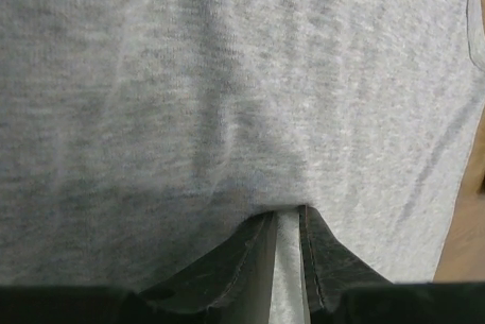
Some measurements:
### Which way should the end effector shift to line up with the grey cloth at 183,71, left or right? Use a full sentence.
From the hand's current position, the grey cloth at 183,71 is to the left.

